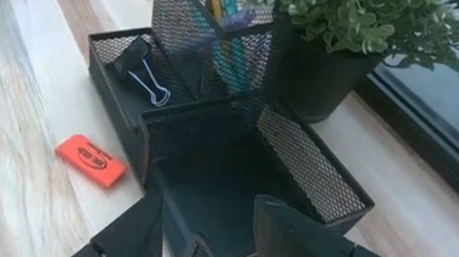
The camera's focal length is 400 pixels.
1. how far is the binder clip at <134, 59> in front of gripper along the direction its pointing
The binder clip at <134, 59> is 21.9 centimeters ahead.
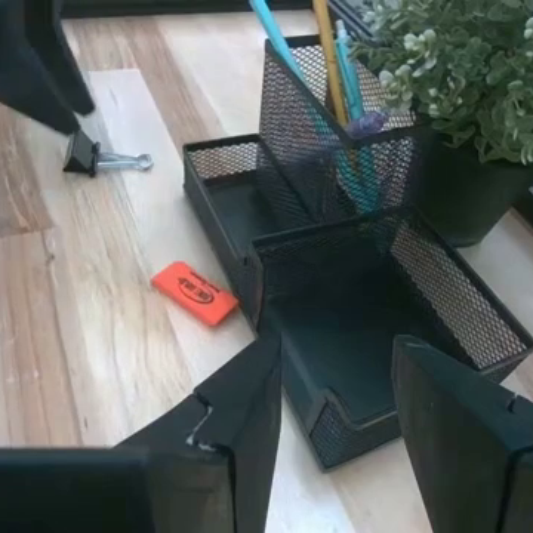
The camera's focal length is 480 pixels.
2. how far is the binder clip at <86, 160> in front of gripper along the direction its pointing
The binder clip at <86, 160> is 23.4 centimeters ahead.
